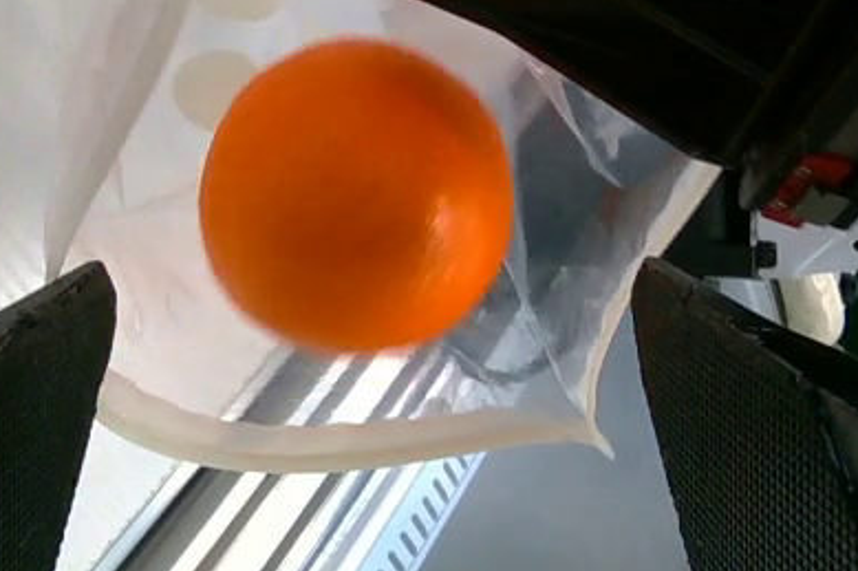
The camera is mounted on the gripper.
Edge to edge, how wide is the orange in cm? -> 6.5
